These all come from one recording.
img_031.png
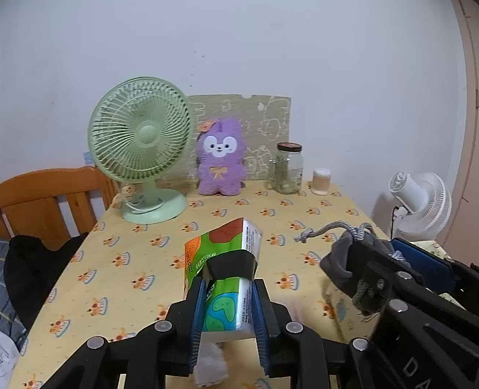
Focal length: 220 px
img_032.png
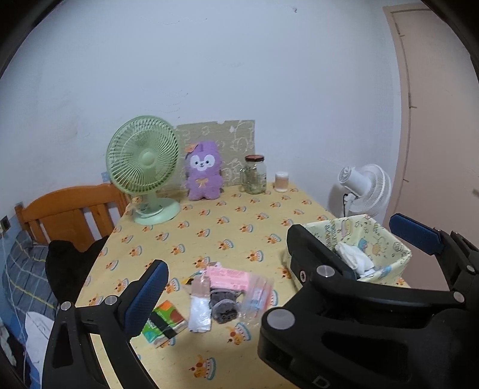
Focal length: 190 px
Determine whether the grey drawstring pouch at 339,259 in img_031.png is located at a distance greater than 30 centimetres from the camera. No.
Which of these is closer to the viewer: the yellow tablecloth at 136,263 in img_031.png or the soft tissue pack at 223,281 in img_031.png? Measured from the camera, the closer of the yellow tablecloth at 136,263 in img_031.png and the soft tissue pack at 223,281 in img_031.png is the soft tissue pack.
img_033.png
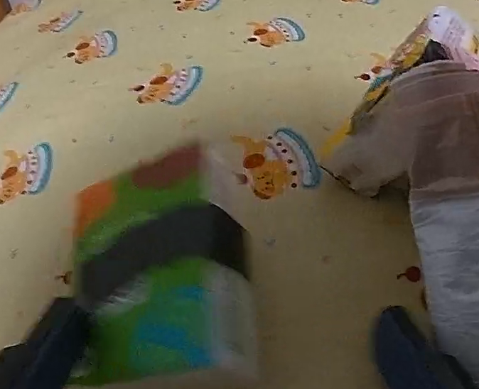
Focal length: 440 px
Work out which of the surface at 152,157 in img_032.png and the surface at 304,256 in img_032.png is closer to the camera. The nearer to the camera, of the surface at 152,157 in img_032.png and the surface at 304,256 in img_032.png, is the surface at 304,256 in img_032.png.
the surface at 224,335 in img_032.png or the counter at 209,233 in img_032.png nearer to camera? Out of the surface at 224,335 in img_032.png and the counter at 209,233 in img_032.png, closest to the camera is the surface at 224,335 in img_032.png.
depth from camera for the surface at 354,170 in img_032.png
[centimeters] The z-distance from the camera to the surface at 354,170 in img_032.png is 71.5 centimetres.
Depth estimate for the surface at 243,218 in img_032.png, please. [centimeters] The camera depth at the surface at 243,218 in img_032.png is 54.0 centimetres.
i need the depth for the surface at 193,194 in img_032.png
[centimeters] The camera sees the surface at 193,194 in img_032.png at a depth of 66.4 centimetres.
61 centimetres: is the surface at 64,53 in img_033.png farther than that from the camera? No.
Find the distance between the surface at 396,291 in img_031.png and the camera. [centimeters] The surface at 396,291 in img_031.png has a depth from the camera of 6.5 centimetres.
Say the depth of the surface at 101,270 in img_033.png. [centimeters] Judging by eye, the surface at 101,270 in img_033.png is 11.5 centimetres from the camera.
